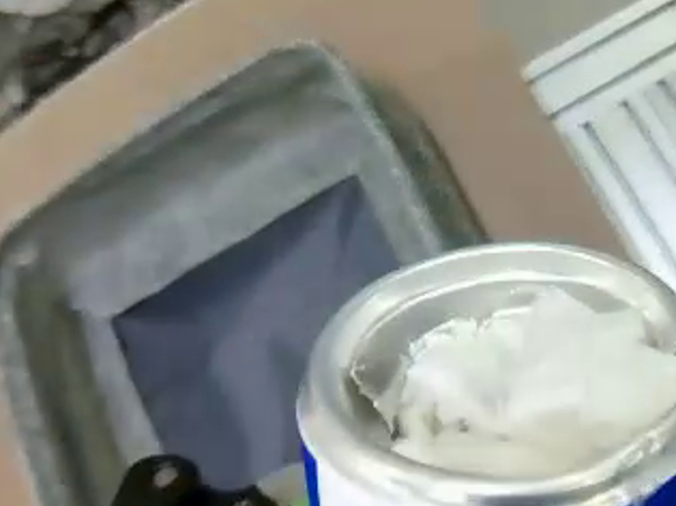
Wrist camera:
**Question:** how far the point at column 526, row 376 from the blue-and-white can at column 509, row 444
I need it in centimetres. Return JSON.
**Answer:** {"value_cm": 1.1}

**Question:** Camera distance of the point at column 526, row 376 in centimetres? Return JSON.
**Answer:** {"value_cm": 10.0}

**Question:** Quick one: the point at column 616, row 365 or the point at column 483, row 112, which is farther out from the camera? Return JSON.
**Answer:** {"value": "point at column 483, row 112"}

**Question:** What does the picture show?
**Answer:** An open metal can stuffed with crumpled, paper-like material is close to the camera, with a grey open bin behind it on a brownish surface.

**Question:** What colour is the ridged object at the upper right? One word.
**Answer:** White

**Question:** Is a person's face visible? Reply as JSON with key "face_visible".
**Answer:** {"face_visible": false}

**Question:** Taking 20 cm as the threshold, is the blue-and-white can at column 509, row 444 beyond it from the camera? Return JSON.
**Answer:** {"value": false}

